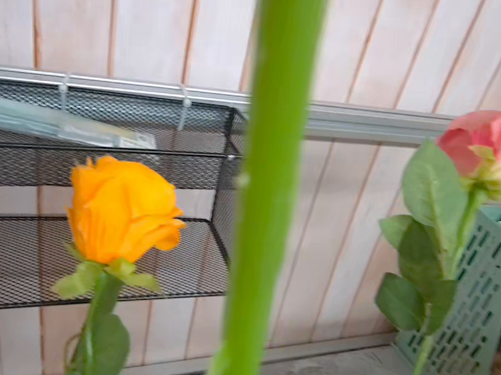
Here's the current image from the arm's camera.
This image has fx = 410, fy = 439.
How far should the jaws open to grab the tall orange rose seen at 124,210?
Something like 59 mm.
Who's closer to the camera, the tall orange rose seen at 124,210 or the stem seen at 266,227?
The nearer one is the stem.
The tall orange rose seen at 124,210 and the stem seen at 266,227: distance?
Around 174 mm.
